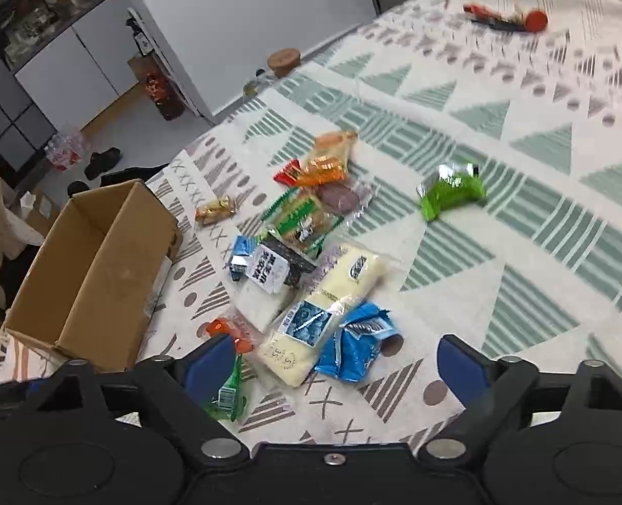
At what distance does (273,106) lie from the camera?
537 millimetres

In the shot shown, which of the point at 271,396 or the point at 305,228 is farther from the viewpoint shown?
the point at 305,228

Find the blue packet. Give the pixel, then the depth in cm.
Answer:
[357, 344], 24.0 cm

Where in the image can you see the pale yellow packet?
(324,313)

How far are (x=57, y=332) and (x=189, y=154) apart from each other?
1.038 ft

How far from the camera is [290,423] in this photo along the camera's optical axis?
0.249m

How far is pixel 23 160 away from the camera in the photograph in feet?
7.801

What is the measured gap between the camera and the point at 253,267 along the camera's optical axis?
1.050ft

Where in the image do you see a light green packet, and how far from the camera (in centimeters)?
(452, 193), 29.6 centimeters

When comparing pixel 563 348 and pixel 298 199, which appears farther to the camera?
pixel 298 199

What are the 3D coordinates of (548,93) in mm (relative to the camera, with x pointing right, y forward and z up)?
(265, 342, 179)

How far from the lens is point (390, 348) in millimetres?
251

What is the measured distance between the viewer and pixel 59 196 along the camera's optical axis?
1.842 m

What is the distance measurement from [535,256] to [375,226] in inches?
5.54

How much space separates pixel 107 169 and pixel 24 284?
157.3 centimetres

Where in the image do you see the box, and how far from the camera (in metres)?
(93, 272), 0.316 metres

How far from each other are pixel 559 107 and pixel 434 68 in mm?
183

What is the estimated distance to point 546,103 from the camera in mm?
335

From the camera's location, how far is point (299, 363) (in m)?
0.259

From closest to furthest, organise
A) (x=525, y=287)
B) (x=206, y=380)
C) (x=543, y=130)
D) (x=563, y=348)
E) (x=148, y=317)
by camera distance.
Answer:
1. (x=206, y=380)
2. (x=563, y=348)
3. (x=525, y=287)
4. (x=543, y=130)
5. (x=148, y=317)

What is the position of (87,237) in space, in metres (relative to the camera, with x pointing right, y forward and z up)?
(-0.305, 0.459, 0.019)
